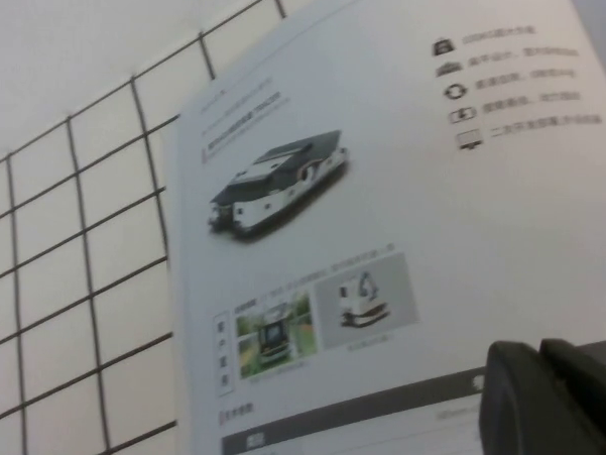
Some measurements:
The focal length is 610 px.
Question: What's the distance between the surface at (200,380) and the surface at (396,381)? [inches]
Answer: about 4.1 inches

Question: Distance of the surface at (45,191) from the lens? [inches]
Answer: about 15.4 inches

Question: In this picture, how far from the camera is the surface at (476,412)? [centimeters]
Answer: about 21.3 centimeters

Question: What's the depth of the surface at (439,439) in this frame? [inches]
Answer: about 8.5 inches

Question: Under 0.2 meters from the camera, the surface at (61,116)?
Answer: no

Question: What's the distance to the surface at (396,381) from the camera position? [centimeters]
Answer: about 23.1 centimeters

